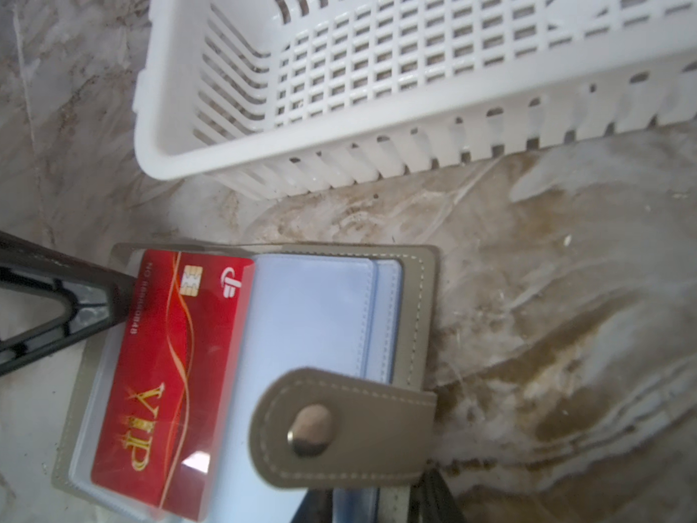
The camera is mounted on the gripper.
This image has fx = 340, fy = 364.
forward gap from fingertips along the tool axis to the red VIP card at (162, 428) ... 2.7 cm
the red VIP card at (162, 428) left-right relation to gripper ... left
